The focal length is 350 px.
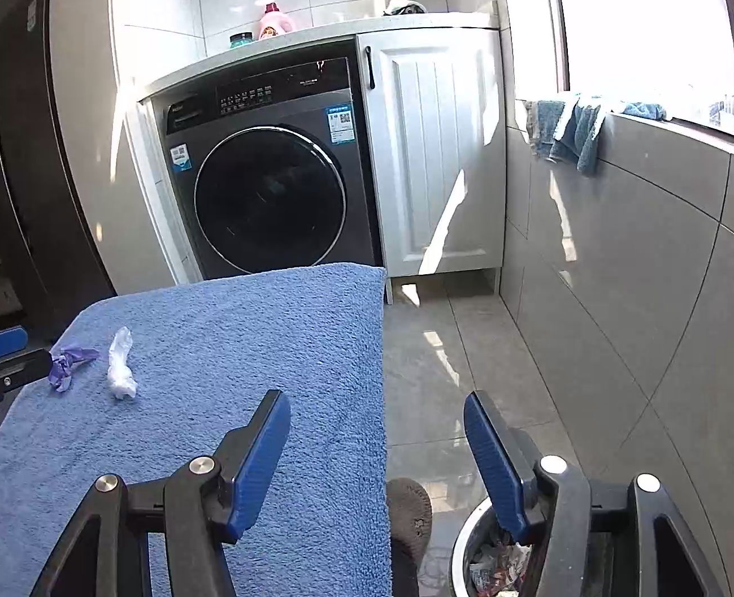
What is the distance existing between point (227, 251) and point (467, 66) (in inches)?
36.09

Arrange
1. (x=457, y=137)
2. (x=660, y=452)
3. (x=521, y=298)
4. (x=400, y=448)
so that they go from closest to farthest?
(x=660, y=452) < (x=400, y=448) < (x=457, y=137) < (x=521, y=298)

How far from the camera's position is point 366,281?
18.09 inches

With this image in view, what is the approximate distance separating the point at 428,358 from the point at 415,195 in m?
0.48

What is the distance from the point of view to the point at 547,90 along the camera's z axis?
728 mm

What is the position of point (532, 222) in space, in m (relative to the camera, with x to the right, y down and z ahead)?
(0.434, -0.203, 0.830)

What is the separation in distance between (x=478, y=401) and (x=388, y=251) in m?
1.02

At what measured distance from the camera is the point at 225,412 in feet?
0.98

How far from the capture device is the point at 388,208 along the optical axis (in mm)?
1027

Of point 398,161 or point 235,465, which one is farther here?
point 398,161

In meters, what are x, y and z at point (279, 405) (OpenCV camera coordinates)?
(-0.029, 0.035, 0.107)

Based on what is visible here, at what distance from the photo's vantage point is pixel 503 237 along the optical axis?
1069 mm

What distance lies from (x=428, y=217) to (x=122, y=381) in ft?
3.05

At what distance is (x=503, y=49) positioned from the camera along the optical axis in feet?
2.40

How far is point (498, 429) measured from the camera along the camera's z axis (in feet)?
0.29

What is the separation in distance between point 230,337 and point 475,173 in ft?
2.80

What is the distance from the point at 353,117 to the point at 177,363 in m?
0.77

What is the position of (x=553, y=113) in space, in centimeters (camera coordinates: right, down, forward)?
(38.3, -38.8, 57.3)

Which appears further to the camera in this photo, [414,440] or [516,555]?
[414,440]

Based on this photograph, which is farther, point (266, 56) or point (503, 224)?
point (503, 224)

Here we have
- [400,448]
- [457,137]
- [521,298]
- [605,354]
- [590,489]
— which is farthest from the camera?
[521,298]

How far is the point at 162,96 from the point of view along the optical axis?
2.675ft

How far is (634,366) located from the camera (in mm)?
438
